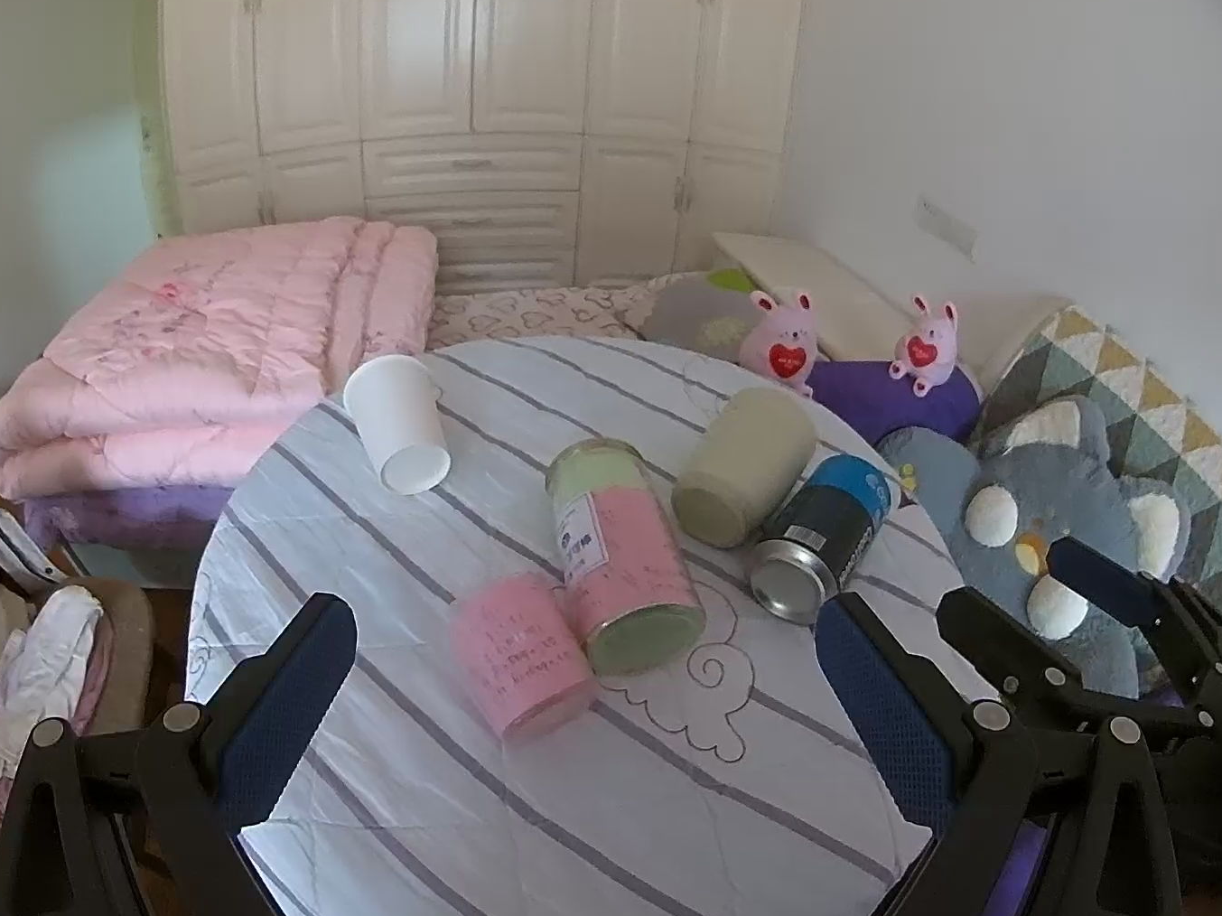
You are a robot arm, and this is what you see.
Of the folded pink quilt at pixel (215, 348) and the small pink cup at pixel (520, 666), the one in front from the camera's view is the small pink cup.
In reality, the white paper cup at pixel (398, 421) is 0.060 m wide.
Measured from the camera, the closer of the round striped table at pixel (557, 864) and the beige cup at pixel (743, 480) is the round striped table.
